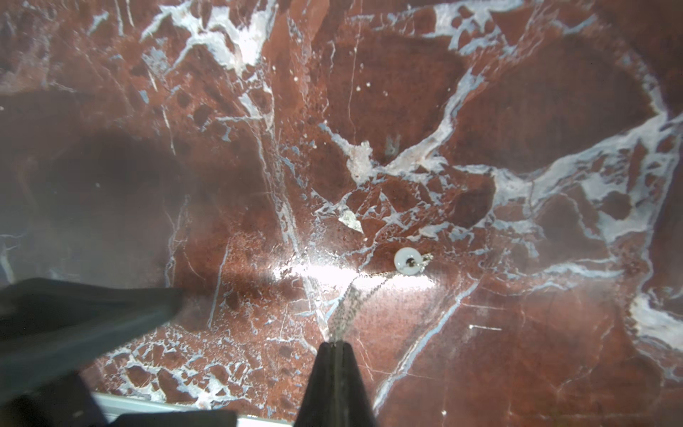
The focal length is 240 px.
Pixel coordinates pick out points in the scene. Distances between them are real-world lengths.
What's the distance between the spot at pixel (492,88) and the spot at pixel (212,166)?
Answer: 0.170 meters.
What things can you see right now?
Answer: A veined reddish stone surface, a small pale ring-shaped object, dark gripper parts
How long would a straight line from the red marble table seen at (554,111) to the spot at pixel (311,159) be?
Answer: 0.128 meters.
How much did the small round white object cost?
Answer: Can't tell from a photo.
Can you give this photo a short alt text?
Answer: A gripper reaches over a reddish-brown stone surface with pale veins, where a small white ring-shaped object lies.
